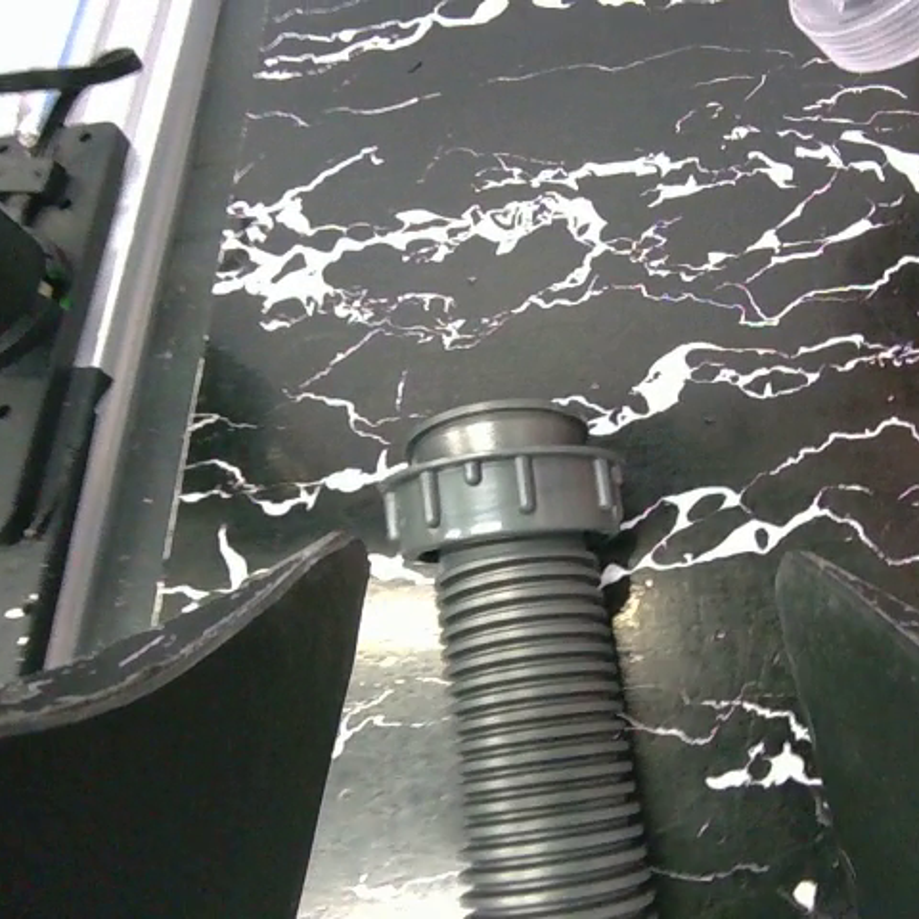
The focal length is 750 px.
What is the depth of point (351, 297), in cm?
29.1
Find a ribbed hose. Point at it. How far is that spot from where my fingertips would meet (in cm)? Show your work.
Where the fingertips would meet: at (561, 565), depth ≈ 14.9 cm
Ribbed hose: at (531, 661), depth ≈ 18.2 cm
Ahead = object depth - fingertip depth = 18.2 - 14.9 = 3.3 cm
Right of the fingertips ≈ -0.8 cm
Down from the fingertips ≈ 2.8 cm
Distance = √(ahead² + right² + down²) = √(3.3² + (-0.8)² + 2.8²) = 4.4 cm
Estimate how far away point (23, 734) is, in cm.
6.4
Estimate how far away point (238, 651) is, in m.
0.100
